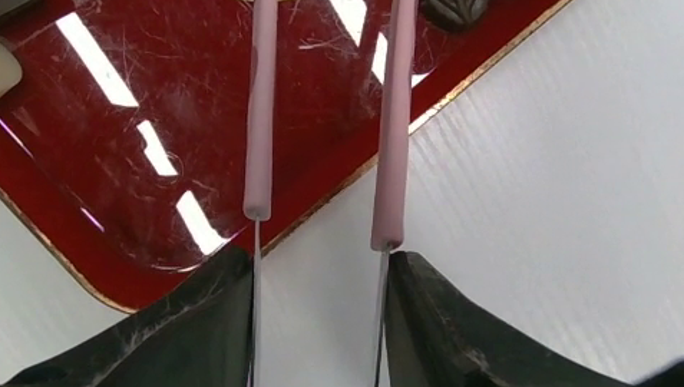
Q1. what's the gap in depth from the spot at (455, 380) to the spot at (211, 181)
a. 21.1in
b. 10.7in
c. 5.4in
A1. c.

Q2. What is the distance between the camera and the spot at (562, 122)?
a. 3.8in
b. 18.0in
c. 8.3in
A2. c.

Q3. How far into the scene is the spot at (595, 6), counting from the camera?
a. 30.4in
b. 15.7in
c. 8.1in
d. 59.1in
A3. c.

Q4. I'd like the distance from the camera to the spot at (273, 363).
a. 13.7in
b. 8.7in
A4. b.

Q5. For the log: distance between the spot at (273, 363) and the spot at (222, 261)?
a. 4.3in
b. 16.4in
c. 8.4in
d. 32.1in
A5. a.

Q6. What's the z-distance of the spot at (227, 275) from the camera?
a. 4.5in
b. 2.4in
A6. a.

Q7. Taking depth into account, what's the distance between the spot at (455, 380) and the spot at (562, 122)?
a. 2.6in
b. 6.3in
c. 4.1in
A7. b.

